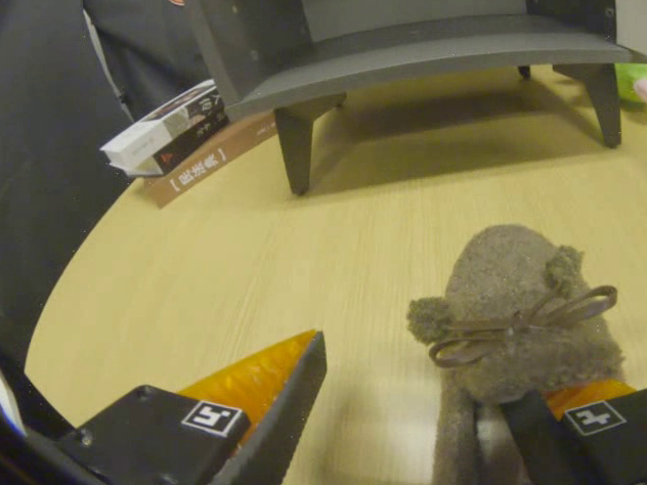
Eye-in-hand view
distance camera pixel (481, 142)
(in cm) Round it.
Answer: It's 33 cm away.
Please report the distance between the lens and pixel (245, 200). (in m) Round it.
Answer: The depth is 0.39 m.
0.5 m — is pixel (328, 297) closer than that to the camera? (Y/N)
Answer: Y
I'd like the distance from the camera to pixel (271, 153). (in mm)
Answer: Roughly 480 mm from the viewpoint.
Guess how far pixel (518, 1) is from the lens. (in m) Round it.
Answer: It's roughly 0.30 m from the lens.
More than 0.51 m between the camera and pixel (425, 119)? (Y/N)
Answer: N
